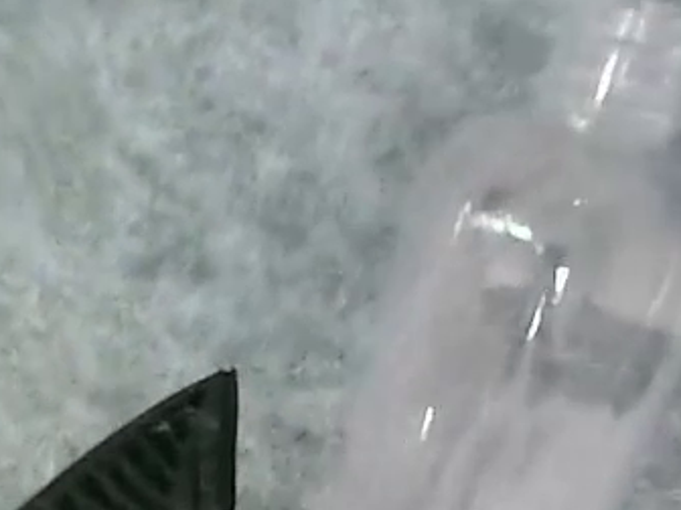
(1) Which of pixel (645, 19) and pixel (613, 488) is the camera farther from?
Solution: pixel (613, 488)
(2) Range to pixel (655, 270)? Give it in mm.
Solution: 149
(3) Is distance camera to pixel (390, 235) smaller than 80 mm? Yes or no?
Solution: no
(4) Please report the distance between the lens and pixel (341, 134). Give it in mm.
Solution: 141
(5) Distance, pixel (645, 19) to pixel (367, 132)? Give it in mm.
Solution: 44
